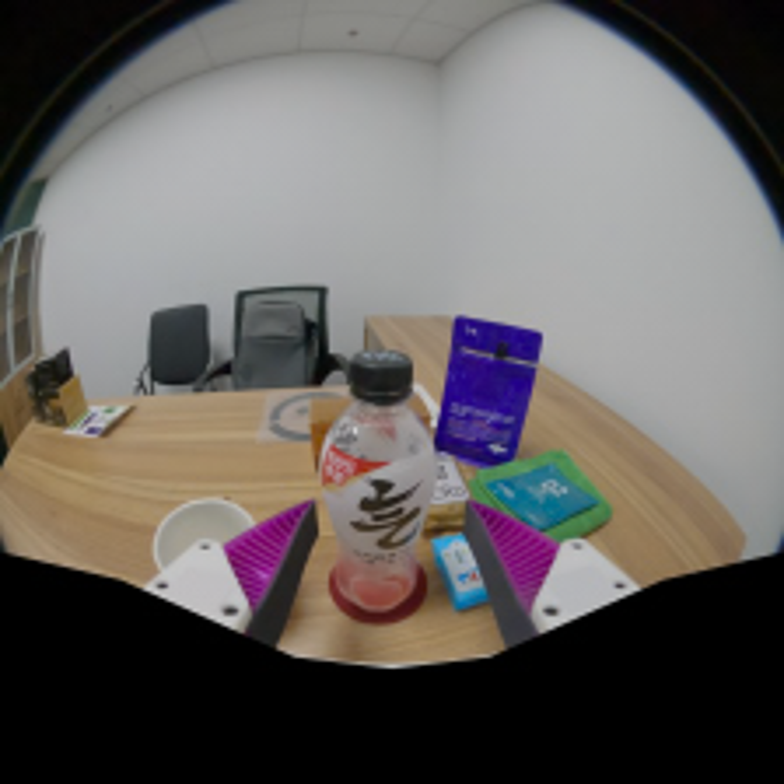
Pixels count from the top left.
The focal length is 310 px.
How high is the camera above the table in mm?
Roughly 260 mm

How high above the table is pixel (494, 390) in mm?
Roughly 107 mm

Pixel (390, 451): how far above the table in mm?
Roughly 173 mm

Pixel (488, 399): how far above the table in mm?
Roughly 94 mm

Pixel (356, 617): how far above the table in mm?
Roughly 0 mm

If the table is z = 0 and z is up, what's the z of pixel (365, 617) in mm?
Roughly 0 mm

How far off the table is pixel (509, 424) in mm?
Roughly 68 mm

